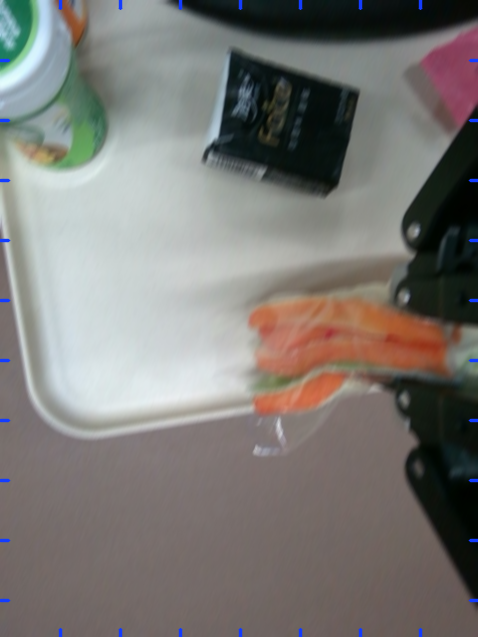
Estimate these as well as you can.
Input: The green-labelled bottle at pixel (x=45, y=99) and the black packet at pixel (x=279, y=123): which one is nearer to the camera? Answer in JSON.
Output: {"estimate": "green-labelled bottle"}
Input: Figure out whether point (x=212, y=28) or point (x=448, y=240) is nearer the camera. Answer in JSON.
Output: {"estimate": "point (x=448, y=240)"}
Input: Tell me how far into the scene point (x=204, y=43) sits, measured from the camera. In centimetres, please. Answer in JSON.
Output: {"estimate_cm": 21.3}
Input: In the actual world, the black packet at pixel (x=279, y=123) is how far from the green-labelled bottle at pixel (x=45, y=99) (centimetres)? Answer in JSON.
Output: {"estimate_cm": 10.5}
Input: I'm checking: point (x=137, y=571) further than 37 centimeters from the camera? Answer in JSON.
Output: {"estimate": false}
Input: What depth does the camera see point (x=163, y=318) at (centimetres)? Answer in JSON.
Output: {"estimate_cm": 21.6}
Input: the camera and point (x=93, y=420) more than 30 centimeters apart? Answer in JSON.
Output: {"estimate": false}
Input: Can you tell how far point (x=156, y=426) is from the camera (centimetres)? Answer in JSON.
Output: {"estimate_cm": 21.0}
